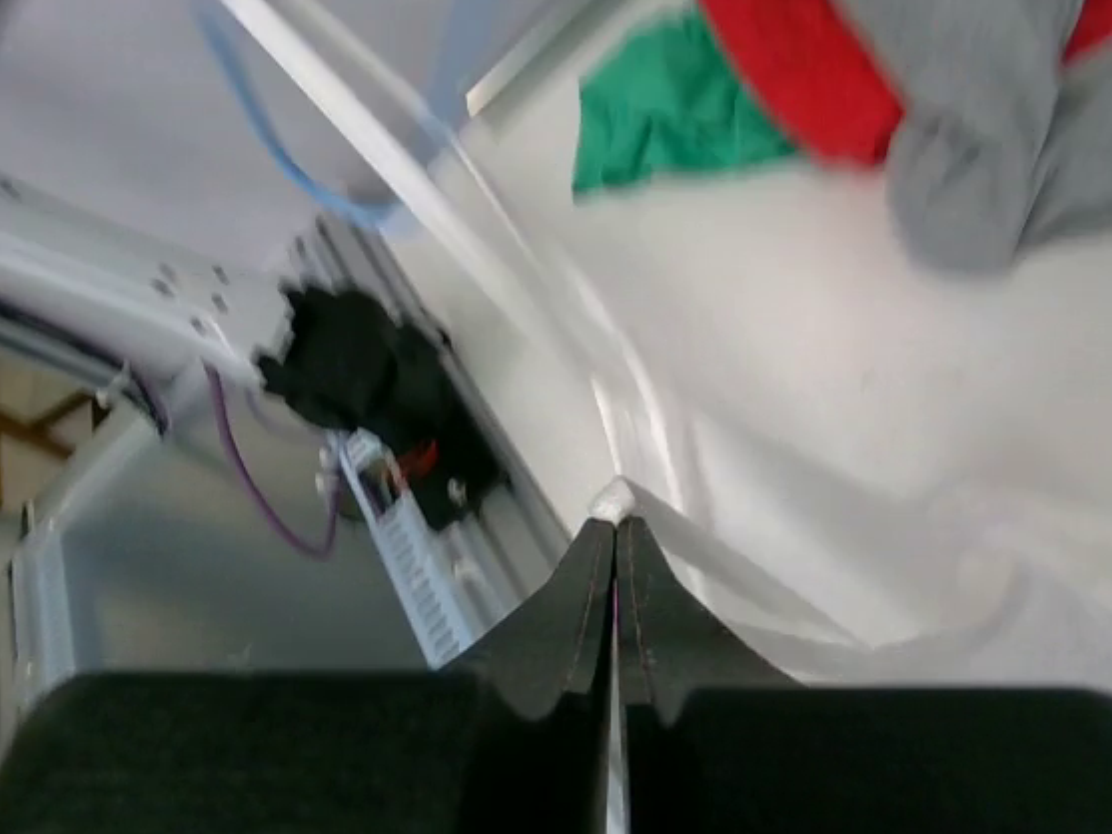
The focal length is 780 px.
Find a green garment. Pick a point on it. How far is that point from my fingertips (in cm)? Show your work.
Where the fingertips would meet: at (614, 537), depth ~ 14.9 cm
Green garment: at (665, 106), depth ~ 53.6 cm
Ahead = object depth - fingertip depth = 53.6 - 14.9 = 38.7 cm
Right of the fingertips ~ 3.2 cm
Down from the fingertips ~ -25.2 cm
Total distance = sqrt(ahead**2 + right**2 + down**2) = sqrt(38.7**2 + 3.2**2 + (-25.2)**2) = 46.3 cm
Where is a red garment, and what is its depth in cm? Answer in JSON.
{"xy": [803, 60], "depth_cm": 44.8}
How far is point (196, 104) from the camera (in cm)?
65.2
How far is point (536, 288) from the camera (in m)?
0.61
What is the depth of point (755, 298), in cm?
50.7
